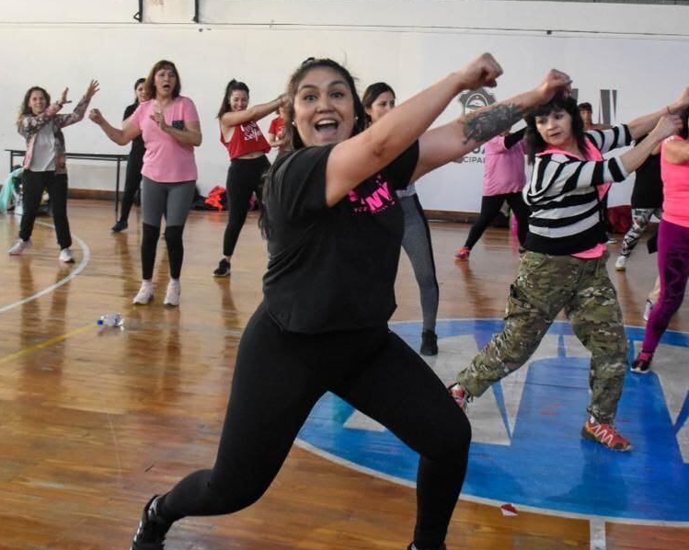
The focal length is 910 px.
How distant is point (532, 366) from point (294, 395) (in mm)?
3475

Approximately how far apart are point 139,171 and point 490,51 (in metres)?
6.20

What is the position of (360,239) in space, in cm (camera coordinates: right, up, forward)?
(4, 10, 246)

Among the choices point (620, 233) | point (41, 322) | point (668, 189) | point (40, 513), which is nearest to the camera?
point (40, 513)

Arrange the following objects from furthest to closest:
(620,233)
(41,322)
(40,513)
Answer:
1. (620,233)
2. (41,322)
3. (40,513)

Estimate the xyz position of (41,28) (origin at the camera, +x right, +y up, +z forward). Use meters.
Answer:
(-5.49, 4.48, 16.31)

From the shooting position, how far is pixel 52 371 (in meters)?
5.30

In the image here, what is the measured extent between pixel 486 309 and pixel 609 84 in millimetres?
8395

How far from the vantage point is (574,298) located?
4.22m

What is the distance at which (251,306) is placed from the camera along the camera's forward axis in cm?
732

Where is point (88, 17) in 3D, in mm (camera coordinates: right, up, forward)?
(-4584, 4608, 16120)

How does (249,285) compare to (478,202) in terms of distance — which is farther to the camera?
(478,202)

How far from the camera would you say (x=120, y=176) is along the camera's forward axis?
53.9 ft

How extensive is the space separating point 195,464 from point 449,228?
404 inches

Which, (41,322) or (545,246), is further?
(41,322)

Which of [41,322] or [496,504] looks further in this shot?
[41,322]

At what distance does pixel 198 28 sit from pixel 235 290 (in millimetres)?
9152

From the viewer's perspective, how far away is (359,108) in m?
2.74

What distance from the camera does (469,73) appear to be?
7.24ft

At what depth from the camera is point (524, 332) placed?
4.27 meters

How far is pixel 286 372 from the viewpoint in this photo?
8.26 feet

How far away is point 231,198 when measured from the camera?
837cm

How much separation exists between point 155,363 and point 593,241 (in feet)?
9.07
